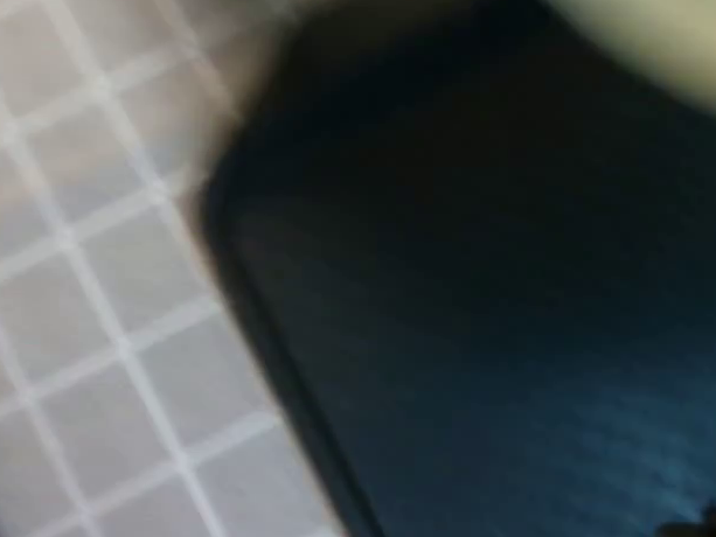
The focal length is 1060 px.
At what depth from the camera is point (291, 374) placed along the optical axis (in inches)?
15.65

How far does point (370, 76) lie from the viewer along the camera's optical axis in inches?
15.96

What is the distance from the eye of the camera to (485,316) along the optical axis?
401 millimetres

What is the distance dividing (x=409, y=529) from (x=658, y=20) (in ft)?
0.92

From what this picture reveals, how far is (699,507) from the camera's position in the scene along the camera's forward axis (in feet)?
1.26

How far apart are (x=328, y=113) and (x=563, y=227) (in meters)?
0.10

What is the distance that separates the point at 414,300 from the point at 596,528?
107 mm

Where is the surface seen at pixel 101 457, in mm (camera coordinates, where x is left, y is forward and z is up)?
(97, 395, -71)

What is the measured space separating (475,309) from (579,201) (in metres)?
0.06

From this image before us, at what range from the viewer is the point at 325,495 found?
38.9cm

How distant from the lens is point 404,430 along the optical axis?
1.284 ft

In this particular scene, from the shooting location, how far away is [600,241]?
407 millimetres

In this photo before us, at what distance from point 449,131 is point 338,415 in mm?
119

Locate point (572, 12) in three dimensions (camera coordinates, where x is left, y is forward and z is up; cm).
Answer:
(-8.5, 42.9, 10.1)

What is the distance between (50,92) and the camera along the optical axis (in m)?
0.43

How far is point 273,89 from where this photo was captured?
40.4 cm

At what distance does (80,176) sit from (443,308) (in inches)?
6.01

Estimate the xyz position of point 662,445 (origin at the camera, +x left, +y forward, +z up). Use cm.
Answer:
(-11.2, 38.9, -6.5)
